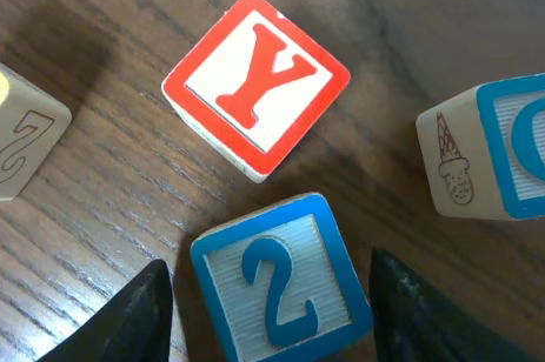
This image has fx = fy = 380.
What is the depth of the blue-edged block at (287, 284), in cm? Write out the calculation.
Real size ≈ 2.9 cm
Opposite edges: (211, 314), (350, 260)
Size in pixels = sqrt((350 - 211)^2 + (314 - 260)^2) = 149 px
Depth = focal length * real size / size in pixels = 380 * 2.9 / 149 = 7.4 cm
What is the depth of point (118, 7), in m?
0.11
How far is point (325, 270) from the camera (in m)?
0.07
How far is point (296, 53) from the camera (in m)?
0.08
